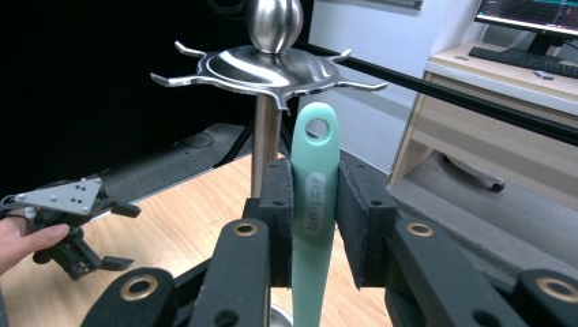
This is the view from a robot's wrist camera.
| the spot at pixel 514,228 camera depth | 150 centimeters |
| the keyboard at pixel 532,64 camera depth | 126 centimeters |
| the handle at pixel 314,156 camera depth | 10 centimeters |
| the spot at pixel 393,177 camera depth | 169 centimeters |
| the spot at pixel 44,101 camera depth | 121 centimeters |
